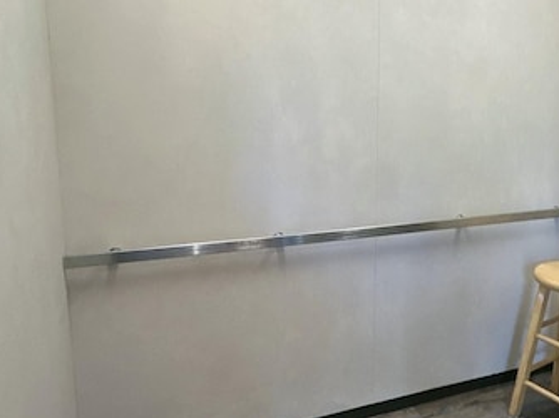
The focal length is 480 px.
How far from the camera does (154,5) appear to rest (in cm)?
167

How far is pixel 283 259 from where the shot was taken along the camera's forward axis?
1.98 m

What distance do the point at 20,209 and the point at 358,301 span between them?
52.4 inches

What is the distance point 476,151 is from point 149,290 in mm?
1489

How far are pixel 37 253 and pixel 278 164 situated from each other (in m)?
0.83

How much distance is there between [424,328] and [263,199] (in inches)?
39.7

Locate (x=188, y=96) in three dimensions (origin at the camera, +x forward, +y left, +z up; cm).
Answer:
(176, 31, 41)

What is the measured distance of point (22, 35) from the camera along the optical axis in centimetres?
134

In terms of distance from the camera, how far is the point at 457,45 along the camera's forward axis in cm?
195

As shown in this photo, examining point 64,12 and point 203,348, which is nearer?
point 64,12

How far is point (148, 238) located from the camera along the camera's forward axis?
1835 mm

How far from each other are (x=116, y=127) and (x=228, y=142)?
37cm

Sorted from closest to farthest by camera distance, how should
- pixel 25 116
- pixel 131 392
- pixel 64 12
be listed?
pixel 25 116 → pixel 64 12 → pixel 131 392

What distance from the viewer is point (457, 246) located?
216cm

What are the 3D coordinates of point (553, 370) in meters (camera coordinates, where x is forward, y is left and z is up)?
(2.23, -1.37, -0.81)

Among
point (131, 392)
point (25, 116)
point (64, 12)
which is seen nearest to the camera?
point (25, 116)

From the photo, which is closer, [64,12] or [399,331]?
[64,12]

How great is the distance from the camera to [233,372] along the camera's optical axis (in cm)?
203

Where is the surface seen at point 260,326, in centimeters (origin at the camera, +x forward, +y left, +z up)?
(201, 6, -47)

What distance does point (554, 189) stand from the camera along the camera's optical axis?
2.20 meters

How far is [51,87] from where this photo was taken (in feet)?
5.37

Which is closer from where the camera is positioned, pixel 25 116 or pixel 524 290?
pixel 25 116

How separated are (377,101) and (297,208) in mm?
554
